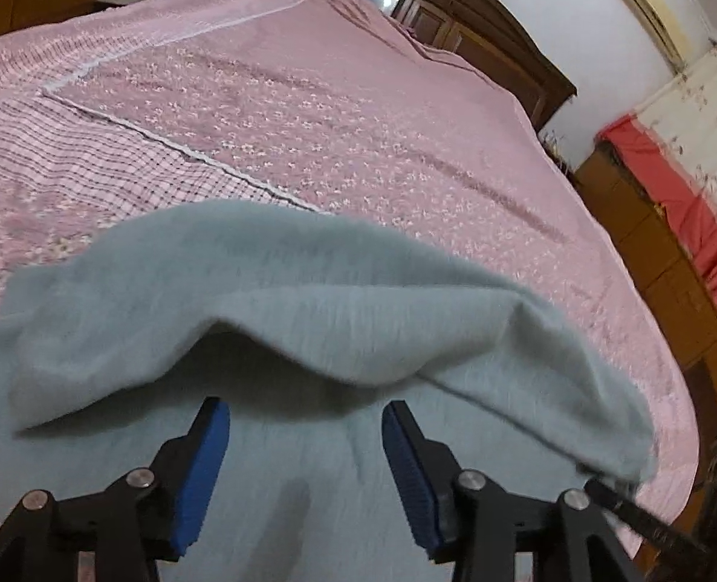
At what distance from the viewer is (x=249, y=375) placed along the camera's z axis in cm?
16.6

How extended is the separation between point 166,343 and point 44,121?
0.22 metres

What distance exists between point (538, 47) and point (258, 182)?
2.44 metres

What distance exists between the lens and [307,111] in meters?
0.37

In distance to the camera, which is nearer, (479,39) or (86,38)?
(86,38)

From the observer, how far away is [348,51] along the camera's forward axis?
2.622 feet

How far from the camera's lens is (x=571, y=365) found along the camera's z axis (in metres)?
0.29

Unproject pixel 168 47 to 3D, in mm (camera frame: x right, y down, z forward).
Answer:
(-210, -297, 330)

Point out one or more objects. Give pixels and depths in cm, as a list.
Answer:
- bed (319, 98): 41.3 cm

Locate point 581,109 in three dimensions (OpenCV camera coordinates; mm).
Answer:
(1607, -1265, 2034)

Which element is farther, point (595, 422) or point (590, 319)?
point (590, 319)

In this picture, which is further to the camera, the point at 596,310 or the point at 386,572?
the point at 596,310

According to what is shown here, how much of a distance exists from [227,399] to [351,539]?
89 millimetres

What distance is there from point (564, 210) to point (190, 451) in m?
0.95

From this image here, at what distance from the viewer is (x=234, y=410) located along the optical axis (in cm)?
15.2

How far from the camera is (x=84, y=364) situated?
0.12 m

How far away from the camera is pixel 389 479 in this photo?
172 millimetres

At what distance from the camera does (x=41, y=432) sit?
0.10m
